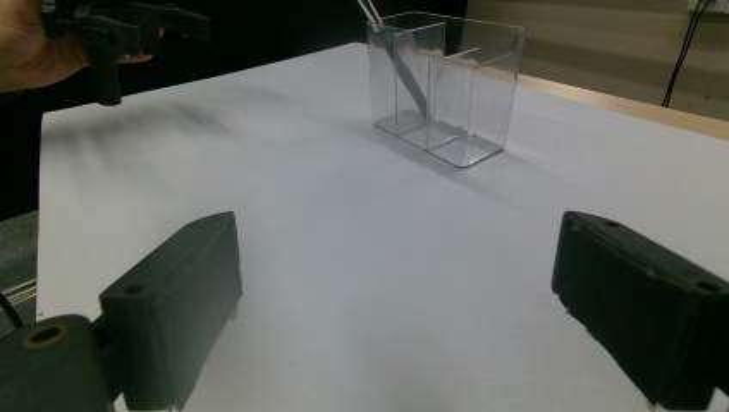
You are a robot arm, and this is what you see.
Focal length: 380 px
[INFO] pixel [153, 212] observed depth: 29 cm
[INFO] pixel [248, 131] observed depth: 40 cm
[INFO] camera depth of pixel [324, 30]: 108 cm
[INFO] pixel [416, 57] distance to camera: 29 cm
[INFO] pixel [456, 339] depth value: 18 cm
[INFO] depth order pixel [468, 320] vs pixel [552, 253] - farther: Pixel [552, 253]
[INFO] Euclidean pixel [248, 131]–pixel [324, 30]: 81 cm
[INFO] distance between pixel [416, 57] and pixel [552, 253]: 18 cm
